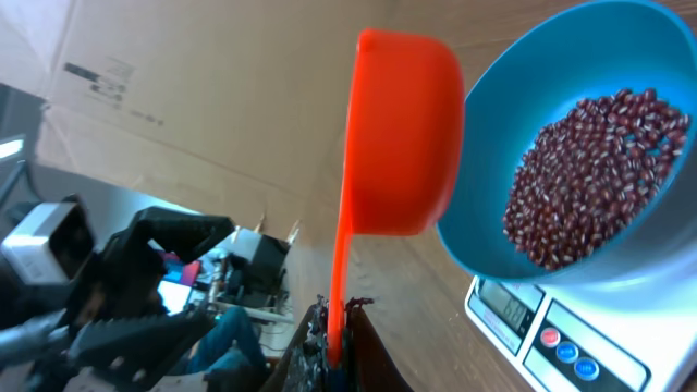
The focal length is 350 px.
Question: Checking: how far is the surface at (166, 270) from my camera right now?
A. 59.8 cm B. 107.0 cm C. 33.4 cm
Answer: C

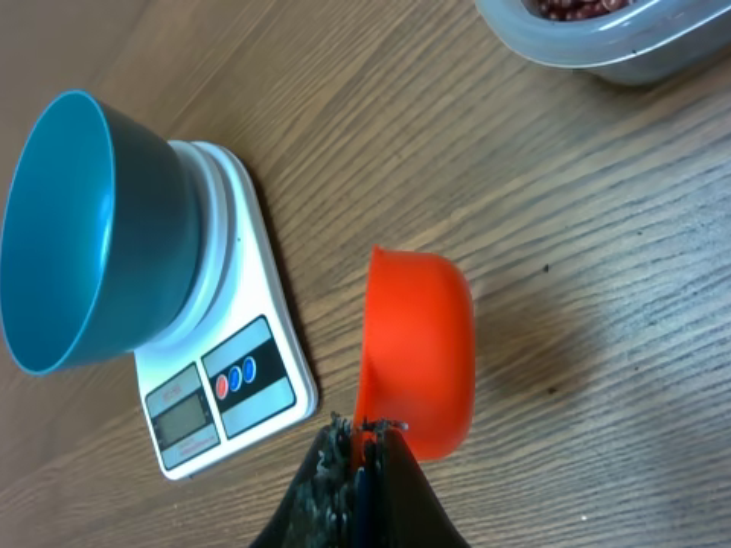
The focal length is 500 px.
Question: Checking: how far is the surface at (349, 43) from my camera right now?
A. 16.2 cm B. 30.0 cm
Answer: B

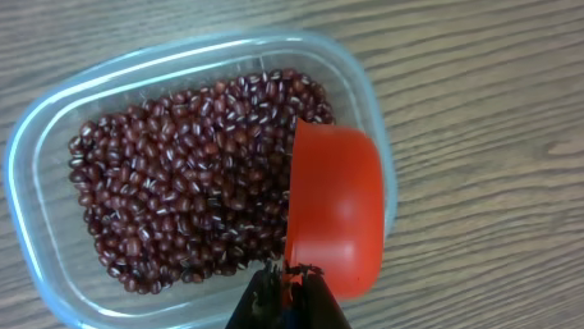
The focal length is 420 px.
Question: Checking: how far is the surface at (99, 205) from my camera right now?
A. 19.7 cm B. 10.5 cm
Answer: A

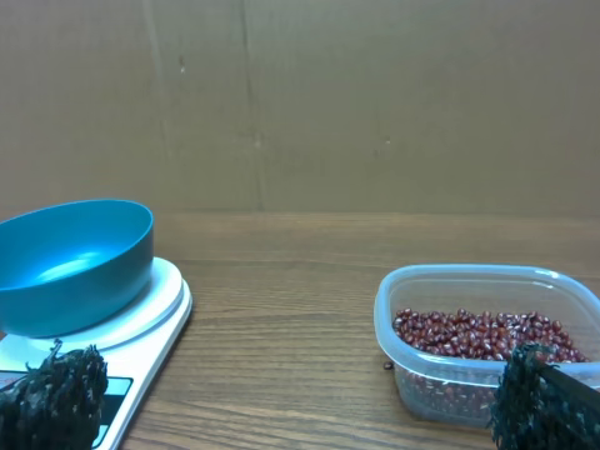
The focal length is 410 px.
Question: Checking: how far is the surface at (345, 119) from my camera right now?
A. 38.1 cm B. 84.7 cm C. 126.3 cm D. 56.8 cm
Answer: D

